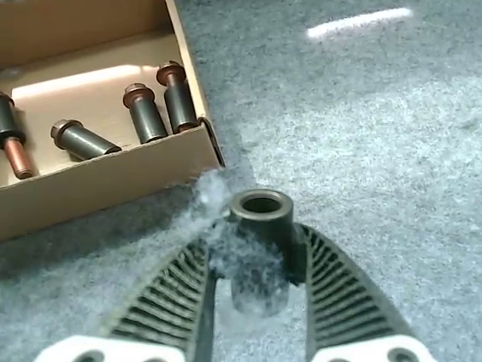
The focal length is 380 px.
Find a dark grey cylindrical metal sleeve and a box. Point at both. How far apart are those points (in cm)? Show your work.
Dark grey cylindrical metal sleeve: at (147, 121), depth ≈ 24.2 cm
Box: at (80, 41), depth ≈ 29.9 cm
Offset across the image ≈ 9.8 cm
Depth offset = 29.9 - 24.2 = 5.7 cm
Straight-line distance = sqrt(offset across the image^2 + depth offset^2) = sqrt(9.8^2 + 5.7^2) = 11.3 cm
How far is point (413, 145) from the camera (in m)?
0.24
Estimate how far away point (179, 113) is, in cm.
24.6
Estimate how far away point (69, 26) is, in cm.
28.7
